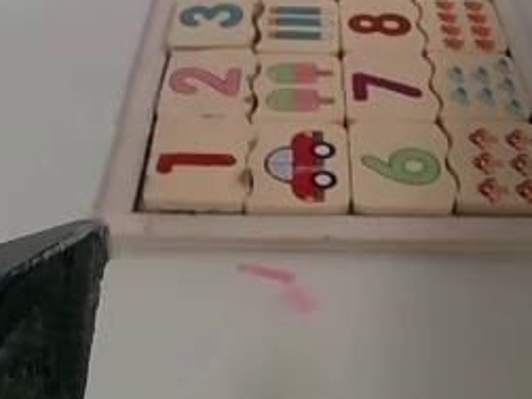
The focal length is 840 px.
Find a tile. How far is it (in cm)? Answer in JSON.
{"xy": [300, 159], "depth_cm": 23.1}
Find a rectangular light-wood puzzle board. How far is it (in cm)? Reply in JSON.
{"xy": [338, 89], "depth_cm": 25.7}
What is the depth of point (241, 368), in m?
0.184
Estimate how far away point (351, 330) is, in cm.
19.3
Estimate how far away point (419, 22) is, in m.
0.288
